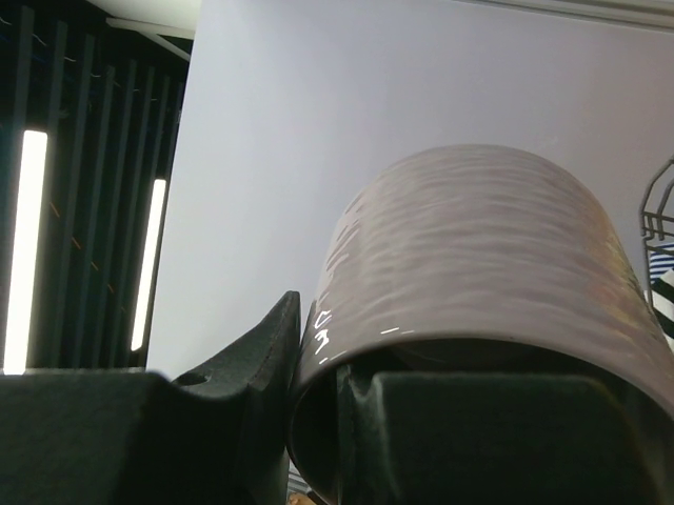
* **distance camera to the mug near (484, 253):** 8.8cm
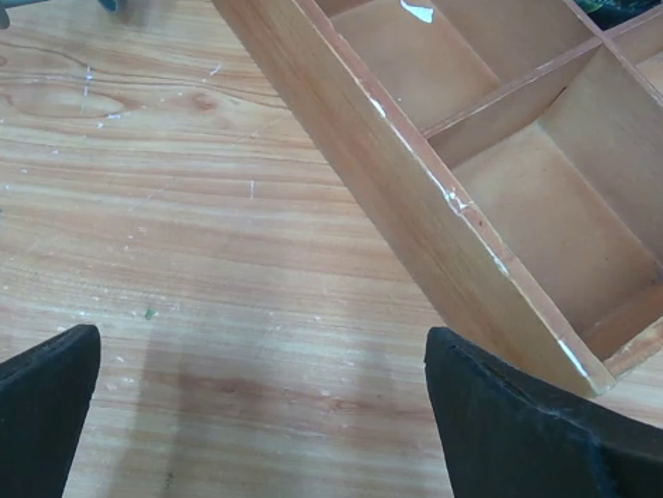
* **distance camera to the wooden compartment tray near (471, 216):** 16.2cm
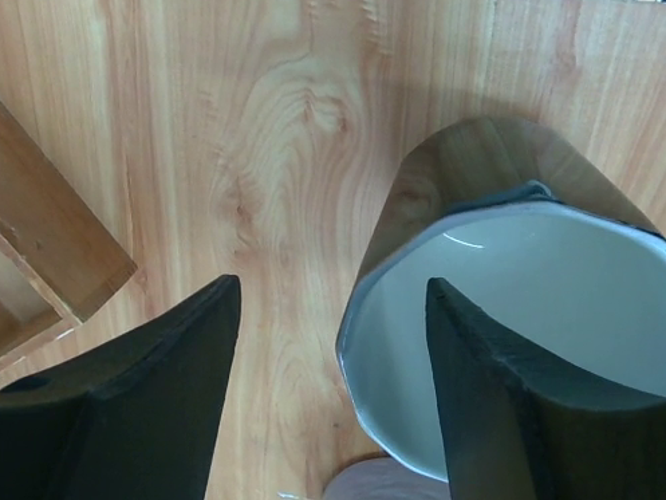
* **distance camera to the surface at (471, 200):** 11.0cm
